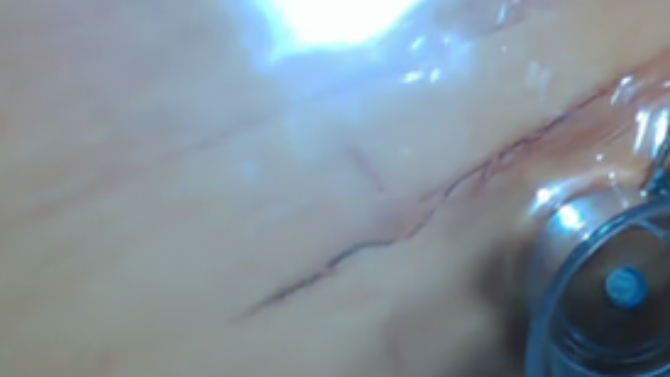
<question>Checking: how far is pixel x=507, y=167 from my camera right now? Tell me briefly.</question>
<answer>By my estimate, pixel x=507, y=167 is 0.397 m from the camera.</answer>
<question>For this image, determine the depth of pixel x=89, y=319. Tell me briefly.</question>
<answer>The depth at pixel x=89, y=319 is 0.414 m.</answer>
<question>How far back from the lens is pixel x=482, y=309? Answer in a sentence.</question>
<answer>The distance from the camera to pixel x=482, y=309 comes out to 0.403 m.</answer>
